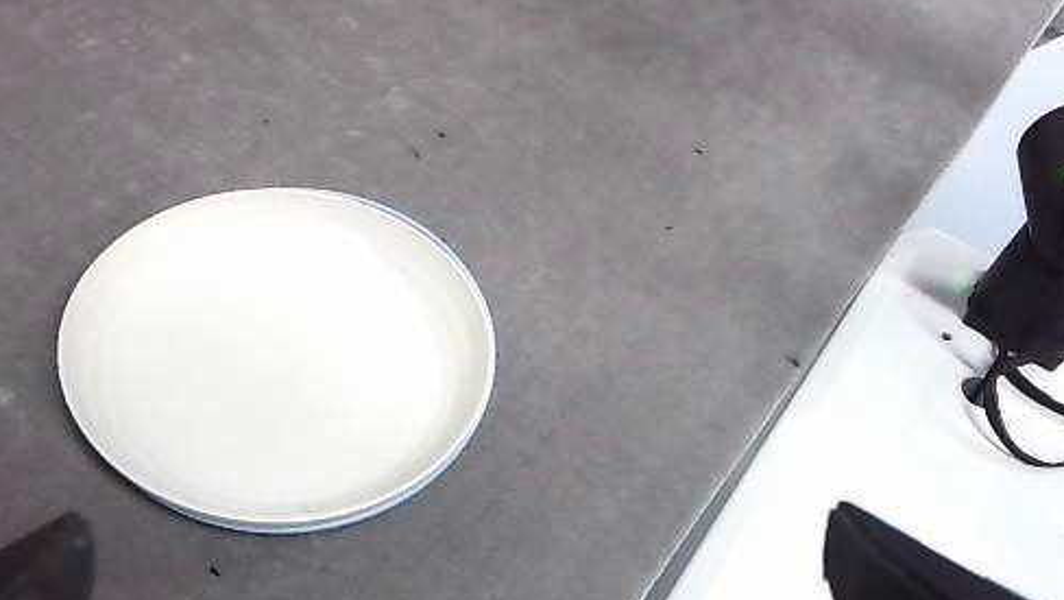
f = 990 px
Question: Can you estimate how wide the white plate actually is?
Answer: 8.3in.

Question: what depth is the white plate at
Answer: 19.8in.

